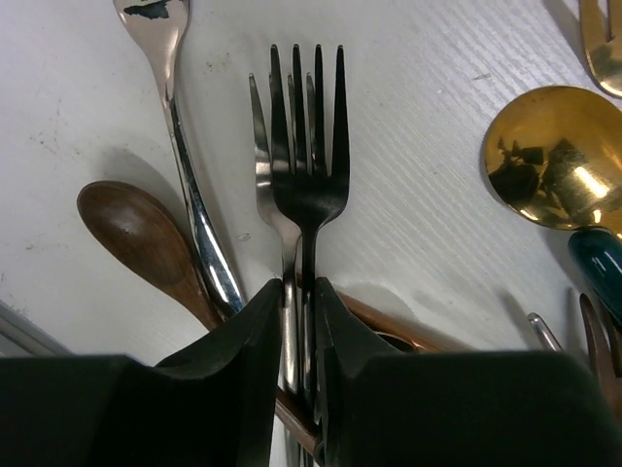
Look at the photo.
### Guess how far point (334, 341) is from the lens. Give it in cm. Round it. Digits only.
8

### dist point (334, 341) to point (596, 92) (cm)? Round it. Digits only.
11

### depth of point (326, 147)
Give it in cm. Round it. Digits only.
13

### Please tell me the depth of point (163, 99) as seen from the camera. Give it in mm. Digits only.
134

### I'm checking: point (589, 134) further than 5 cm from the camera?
yes

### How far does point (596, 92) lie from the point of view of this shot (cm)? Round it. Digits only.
12

